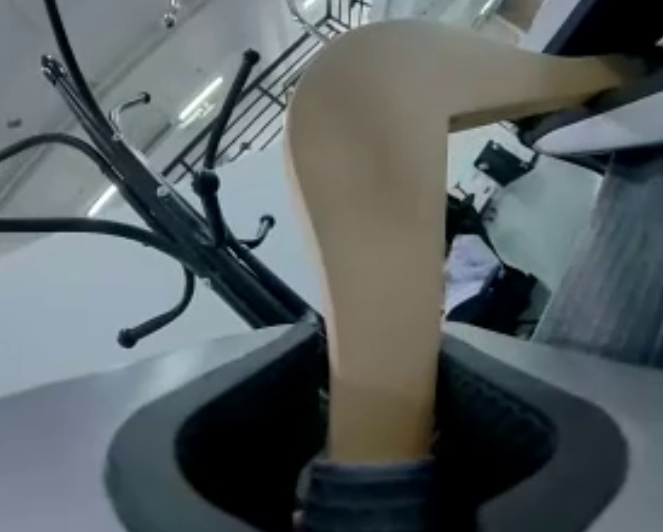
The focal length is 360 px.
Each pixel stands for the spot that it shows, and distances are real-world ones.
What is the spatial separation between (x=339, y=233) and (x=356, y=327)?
0.086 feet

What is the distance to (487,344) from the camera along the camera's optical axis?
99 mm

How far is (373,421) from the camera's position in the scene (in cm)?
10.4

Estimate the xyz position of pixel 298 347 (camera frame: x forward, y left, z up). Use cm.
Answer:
(10.6, 0.9, -2.3)

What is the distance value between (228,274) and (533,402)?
0.36 meters

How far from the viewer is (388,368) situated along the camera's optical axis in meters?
0.10

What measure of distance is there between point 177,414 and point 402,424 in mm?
60

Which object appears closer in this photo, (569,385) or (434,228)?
(569,385)

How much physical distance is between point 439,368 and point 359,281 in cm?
3.4

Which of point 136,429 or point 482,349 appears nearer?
point 136,429

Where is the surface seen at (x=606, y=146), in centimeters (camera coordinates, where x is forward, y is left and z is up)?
(12.4, -11.6, 4.3)

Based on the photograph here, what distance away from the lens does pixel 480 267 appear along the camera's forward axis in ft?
7.73

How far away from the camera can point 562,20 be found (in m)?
0.12

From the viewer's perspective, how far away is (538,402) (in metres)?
0.07

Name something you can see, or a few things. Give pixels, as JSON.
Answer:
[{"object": "wooden hanger", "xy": [383, 235]}]

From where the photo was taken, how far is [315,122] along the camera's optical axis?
0.10 meters

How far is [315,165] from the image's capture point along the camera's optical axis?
0.320 ft

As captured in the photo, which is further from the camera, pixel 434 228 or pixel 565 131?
pixel 565 131
